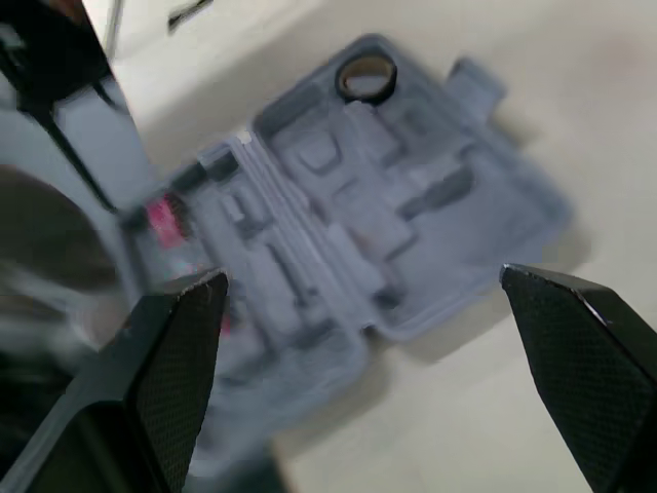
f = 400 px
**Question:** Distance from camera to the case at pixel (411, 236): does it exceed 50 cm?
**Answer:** no

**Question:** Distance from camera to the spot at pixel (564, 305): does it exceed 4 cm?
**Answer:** yes

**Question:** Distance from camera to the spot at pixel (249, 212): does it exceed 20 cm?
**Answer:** yes

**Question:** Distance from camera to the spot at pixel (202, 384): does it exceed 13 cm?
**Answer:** no

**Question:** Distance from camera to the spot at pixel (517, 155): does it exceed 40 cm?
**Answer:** no

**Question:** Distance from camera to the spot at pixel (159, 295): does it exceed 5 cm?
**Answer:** yes

